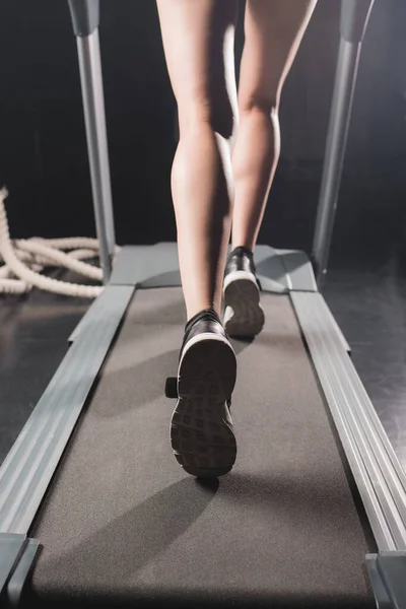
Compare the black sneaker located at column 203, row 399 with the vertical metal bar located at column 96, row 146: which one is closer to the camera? It's the black sneaker.
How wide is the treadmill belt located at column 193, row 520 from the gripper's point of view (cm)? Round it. I'd say 46 centimeters.
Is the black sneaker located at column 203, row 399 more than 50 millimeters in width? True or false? True
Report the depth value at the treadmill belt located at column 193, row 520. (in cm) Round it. That's 125 centimeters.
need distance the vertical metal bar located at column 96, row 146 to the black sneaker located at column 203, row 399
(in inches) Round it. Around 44 inches, point to point.
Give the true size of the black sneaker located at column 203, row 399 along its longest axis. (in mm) around 241 millimeters
